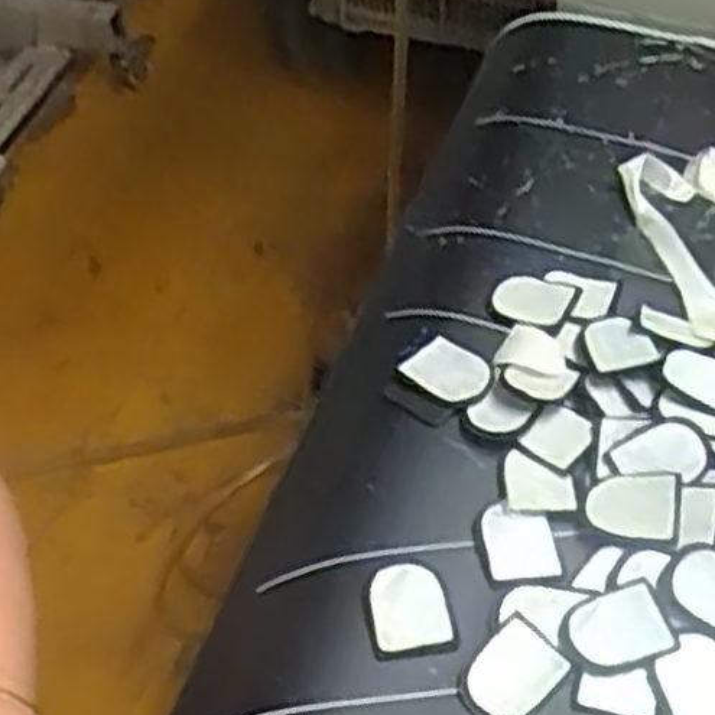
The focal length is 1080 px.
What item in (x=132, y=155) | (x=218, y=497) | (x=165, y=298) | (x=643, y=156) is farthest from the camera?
(x=132, y=155)

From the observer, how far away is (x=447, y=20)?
1473mm

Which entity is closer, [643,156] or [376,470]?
[376,470]

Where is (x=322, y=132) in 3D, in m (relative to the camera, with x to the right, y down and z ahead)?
(-0.048, -0.325, 1.636)

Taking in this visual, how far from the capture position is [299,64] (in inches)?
69.08

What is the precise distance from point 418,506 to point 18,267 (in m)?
1.268

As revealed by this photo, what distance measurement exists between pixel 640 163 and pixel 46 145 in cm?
136.1

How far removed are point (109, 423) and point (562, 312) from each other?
3.324ft

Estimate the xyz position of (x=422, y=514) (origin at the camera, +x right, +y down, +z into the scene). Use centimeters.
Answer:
(2.3, 5.5, 37.0)

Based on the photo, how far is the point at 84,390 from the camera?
4.589ft

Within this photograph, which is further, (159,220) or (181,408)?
(159,220)

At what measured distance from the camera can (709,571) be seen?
1.127 ft

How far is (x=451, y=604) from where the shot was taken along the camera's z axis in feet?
1.135

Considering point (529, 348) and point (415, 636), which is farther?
point (529, 348)

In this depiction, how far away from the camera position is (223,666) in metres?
0.339

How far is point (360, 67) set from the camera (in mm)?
1666

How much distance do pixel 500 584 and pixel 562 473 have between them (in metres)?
0.052

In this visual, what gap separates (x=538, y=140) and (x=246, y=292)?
965 millimetres

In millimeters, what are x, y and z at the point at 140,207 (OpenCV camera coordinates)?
(-304, -208, 1593)

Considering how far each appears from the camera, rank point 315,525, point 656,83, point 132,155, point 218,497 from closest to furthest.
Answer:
point 315,525 < point 656,83 < point 218,497 < point 132,155

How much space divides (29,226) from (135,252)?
15.9 cm

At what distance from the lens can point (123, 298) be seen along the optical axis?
4.868 feet

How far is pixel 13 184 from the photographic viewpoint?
1601 mm
